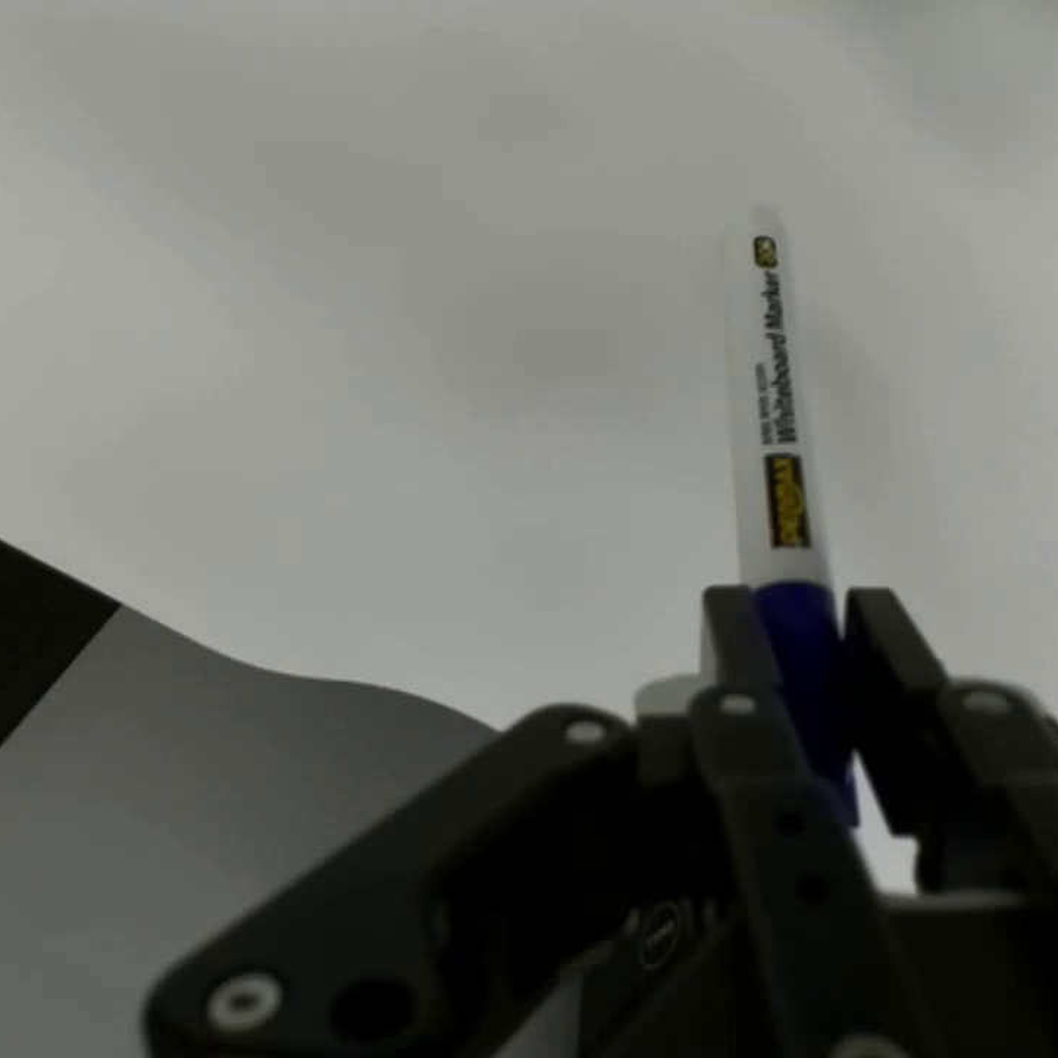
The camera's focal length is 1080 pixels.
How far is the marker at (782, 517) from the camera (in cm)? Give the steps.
Physical size ~ 1.3 cm
Endpoints: (738, 523), (818, 513)
Size in pixels = sqrt((818 - 738)**2 + (523 - 513)**2) = 81 px
Distance from the camera = focal length * physical size / size in pixels = 1080 * 1.3 / 81 = 17.3 cm
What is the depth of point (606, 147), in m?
0.28
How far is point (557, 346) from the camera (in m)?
0.31
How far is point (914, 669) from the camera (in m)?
0.14
